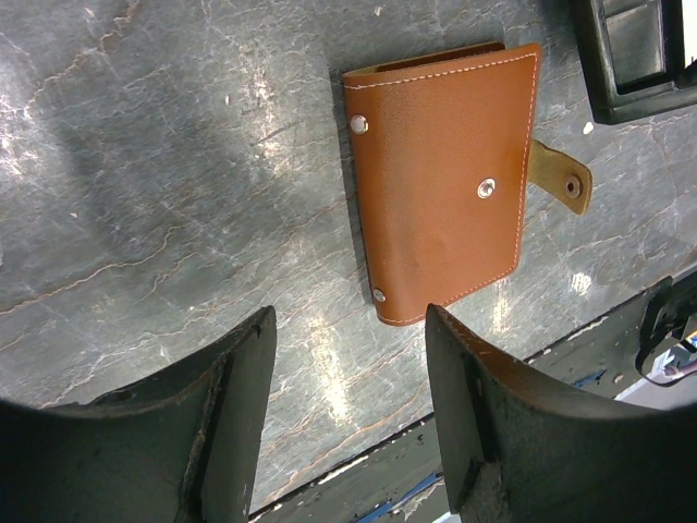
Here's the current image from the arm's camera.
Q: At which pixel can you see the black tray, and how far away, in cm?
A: (x=633, y=53), 16 cm
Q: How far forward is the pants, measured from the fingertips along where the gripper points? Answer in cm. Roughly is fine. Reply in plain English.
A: I can't find the pants in this picture.
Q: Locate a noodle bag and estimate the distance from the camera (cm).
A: I can't find the noodle bag in this picture.
